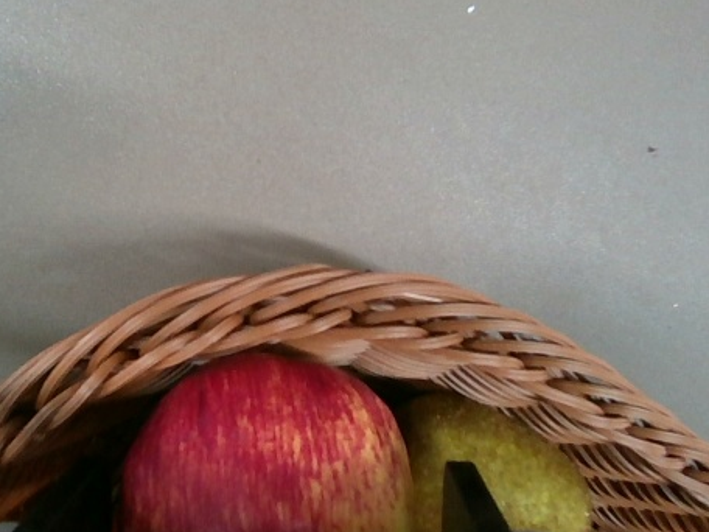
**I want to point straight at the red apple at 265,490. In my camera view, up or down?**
up

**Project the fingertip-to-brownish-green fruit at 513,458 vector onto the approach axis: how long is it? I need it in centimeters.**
0.5

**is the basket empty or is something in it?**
It's not empty, there's fruit in it.

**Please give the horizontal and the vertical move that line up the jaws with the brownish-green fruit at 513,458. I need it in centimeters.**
6.6 right / 0.9 up

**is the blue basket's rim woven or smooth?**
woven, but it's brown, not blue

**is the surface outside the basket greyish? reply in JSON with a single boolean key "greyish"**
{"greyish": true}

